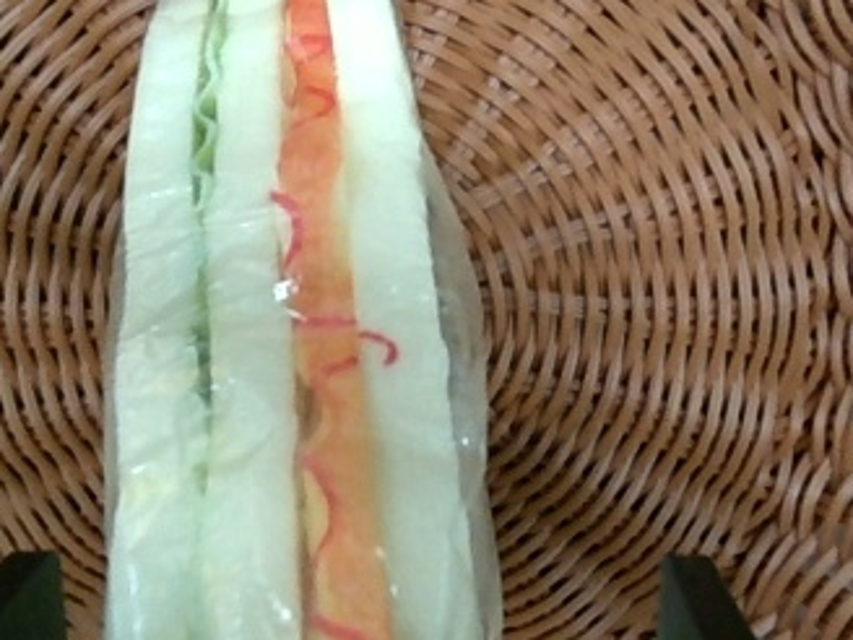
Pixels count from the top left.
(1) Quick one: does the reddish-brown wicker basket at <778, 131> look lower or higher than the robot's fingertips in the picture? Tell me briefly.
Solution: The reddish-brown wicker basket at <778, 131> is higher in the picture.
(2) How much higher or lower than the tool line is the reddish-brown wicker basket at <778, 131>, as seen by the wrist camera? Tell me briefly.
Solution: 7 cm up.
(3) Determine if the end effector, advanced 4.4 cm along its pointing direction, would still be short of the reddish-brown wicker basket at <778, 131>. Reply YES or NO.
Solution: YES
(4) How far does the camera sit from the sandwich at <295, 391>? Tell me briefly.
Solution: About 13 cm from the camera.
